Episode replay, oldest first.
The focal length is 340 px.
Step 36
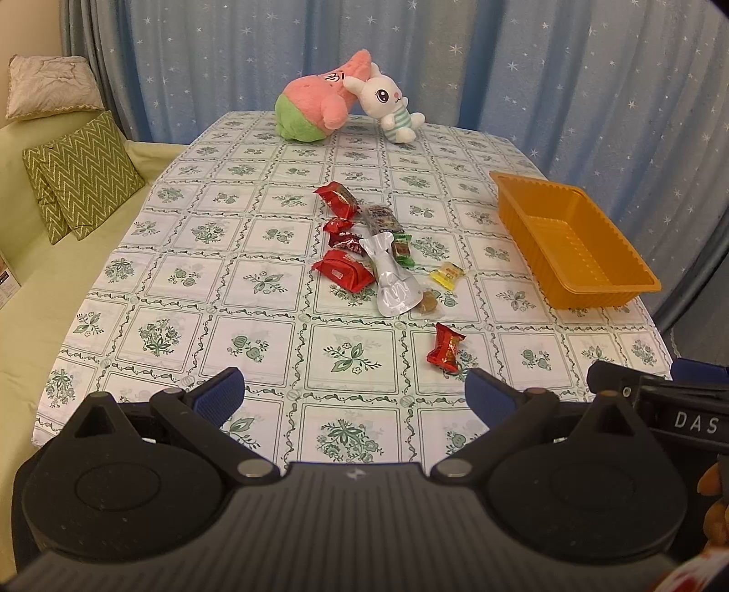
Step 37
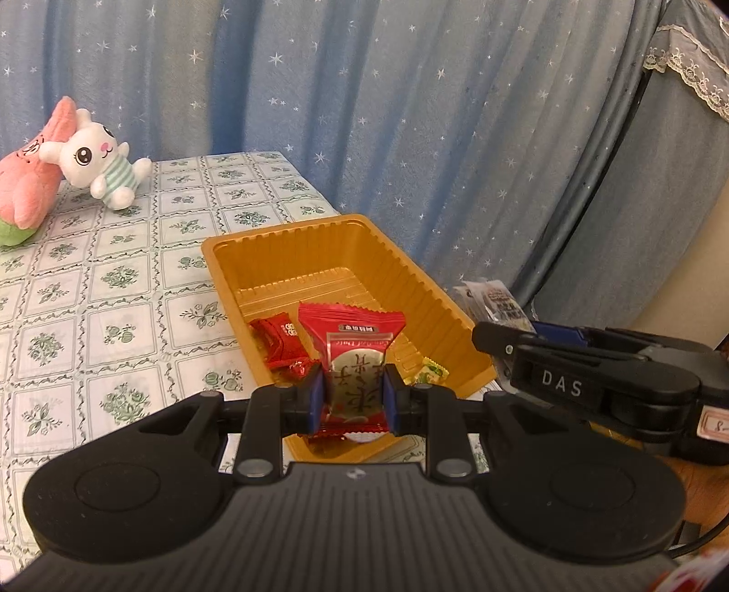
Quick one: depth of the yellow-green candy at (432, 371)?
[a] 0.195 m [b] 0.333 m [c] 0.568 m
b
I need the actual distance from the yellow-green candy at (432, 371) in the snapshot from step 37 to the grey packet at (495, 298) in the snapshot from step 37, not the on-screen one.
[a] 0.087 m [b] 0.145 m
b
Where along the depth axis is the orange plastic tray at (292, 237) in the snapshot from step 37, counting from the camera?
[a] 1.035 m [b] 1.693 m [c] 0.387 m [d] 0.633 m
c
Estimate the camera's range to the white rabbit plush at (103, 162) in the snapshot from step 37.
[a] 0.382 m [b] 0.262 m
a
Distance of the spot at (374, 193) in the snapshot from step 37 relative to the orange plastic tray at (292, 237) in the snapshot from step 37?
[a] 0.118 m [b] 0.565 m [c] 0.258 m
b
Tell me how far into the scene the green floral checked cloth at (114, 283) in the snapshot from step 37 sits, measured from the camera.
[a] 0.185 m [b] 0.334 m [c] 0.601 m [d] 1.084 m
b
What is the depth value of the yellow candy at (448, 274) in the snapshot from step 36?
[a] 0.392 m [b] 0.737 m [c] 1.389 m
a
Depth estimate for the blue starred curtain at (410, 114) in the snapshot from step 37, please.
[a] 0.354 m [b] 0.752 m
b
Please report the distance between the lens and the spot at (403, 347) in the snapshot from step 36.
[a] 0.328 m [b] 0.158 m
a
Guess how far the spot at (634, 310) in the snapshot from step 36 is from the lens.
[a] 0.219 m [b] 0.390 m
b
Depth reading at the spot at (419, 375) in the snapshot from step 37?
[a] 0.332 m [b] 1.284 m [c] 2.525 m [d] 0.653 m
a
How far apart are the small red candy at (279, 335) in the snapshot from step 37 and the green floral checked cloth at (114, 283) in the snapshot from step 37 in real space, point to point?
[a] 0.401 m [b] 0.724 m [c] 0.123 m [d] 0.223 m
d
